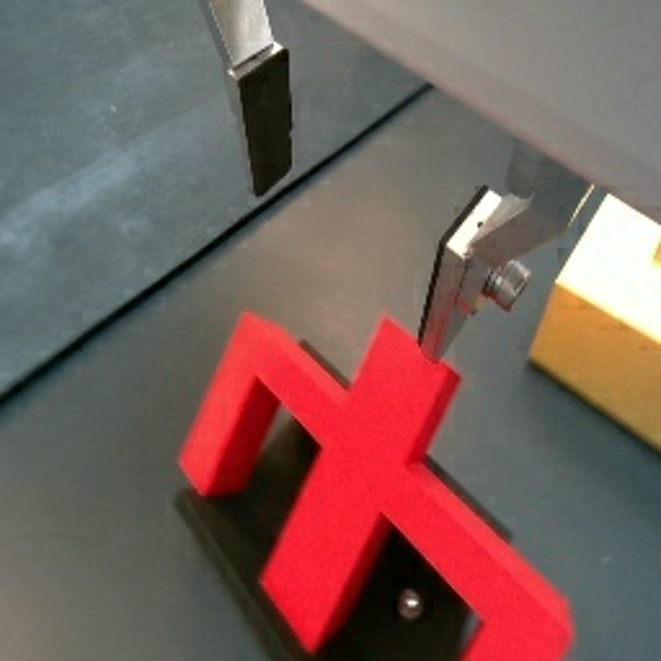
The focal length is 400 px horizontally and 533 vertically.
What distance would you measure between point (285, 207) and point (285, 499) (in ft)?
0.707

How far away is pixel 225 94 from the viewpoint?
0.351m

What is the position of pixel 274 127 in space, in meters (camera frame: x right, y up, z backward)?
(-0.019, 0.059, -0.155)

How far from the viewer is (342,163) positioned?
40.2 centimetres

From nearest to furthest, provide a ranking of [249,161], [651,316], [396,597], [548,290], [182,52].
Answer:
[249,161] < [396,597] < [651,316] < [548,290] < [182,52]

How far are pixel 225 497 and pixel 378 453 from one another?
0.091 metres

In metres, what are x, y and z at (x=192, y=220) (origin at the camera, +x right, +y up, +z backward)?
(-0.105, 0.066, -0.323)

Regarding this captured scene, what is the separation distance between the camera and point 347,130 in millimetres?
412

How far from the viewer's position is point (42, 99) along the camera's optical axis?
0.287m

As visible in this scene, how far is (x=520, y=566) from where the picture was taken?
13.6 cm

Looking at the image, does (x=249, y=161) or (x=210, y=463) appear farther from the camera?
(x=210, y=463)

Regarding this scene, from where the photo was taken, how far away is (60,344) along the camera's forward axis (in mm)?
273

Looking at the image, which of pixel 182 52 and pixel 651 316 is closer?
pixel 651 316

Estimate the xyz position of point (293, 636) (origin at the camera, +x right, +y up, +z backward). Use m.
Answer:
(-0.012, -0.090, -0.156)

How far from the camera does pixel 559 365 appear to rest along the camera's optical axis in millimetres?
249

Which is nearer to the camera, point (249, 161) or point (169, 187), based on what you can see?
point (249, 161)

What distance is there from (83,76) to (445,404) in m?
0.316

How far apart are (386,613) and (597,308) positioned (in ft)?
0.538

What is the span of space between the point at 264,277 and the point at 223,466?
5.80 inches

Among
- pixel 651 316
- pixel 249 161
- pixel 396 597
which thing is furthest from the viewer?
pixel 651 316

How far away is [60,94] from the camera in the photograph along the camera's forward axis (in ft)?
0.960

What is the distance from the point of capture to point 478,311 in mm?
292

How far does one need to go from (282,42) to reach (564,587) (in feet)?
1.292
